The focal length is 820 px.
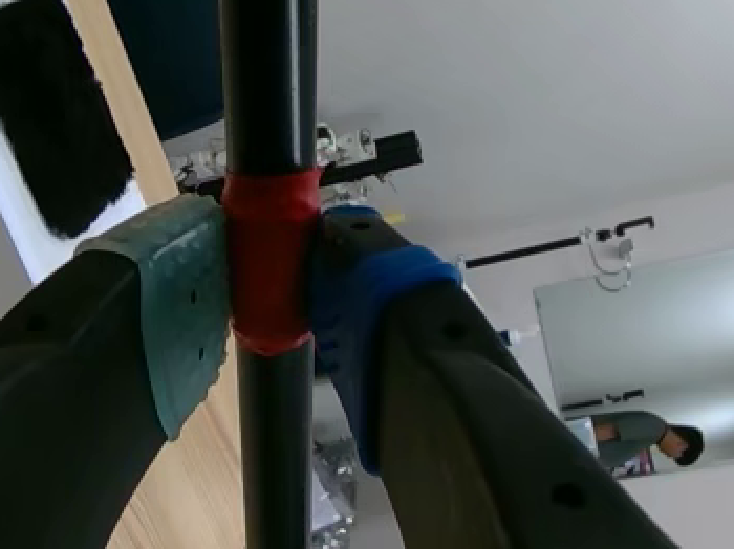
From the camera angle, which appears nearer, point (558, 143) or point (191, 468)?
point (191, 468)

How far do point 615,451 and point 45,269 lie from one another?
2.678 metres

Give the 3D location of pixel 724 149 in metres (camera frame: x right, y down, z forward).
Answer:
(1.131, -0.397, 2.594)

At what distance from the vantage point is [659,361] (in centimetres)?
279.6

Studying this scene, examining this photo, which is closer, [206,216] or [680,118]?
[206,216]

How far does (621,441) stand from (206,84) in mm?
2376

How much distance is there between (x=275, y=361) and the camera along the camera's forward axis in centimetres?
12.9

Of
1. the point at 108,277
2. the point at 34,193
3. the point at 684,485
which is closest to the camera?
the point at 108,277

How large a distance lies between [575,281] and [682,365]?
0.443m

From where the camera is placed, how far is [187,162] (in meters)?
2.145

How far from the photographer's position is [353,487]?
8.591 feet

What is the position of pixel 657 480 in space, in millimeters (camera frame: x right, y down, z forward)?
(916, 649, 2664)

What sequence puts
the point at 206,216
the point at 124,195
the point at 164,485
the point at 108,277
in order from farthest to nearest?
the point at 164,485 > the point at 124,195 > the point at 206,216 > the point at 108,277

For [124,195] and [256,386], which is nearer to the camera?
[256,386]

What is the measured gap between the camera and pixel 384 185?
8.462 feet

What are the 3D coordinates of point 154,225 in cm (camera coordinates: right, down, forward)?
(-2.8, -0.7, 10.8)

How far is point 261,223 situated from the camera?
0.116m

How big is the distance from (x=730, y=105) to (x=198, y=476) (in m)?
2.206

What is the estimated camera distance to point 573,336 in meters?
2.880

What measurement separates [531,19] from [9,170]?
1788mm

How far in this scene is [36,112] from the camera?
1.072ft

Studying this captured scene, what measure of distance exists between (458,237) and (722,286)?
907 mm

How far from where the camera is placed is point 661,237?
285.2 centimetres
